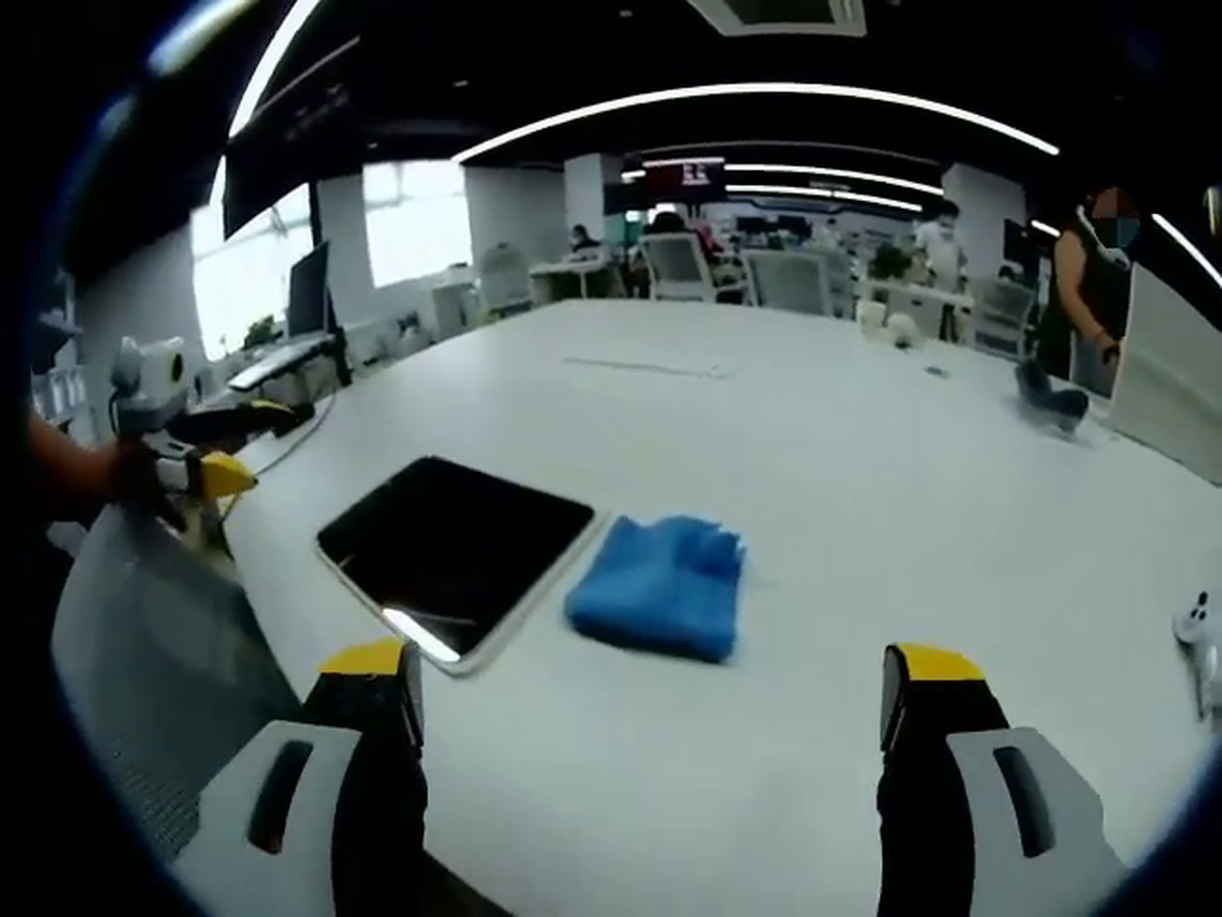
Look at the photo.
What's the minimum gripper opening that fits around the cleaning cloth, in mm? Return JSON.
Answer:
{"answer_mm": 90}
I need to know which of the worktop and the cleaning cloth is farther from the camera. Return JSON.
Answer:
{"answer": "worktop"}
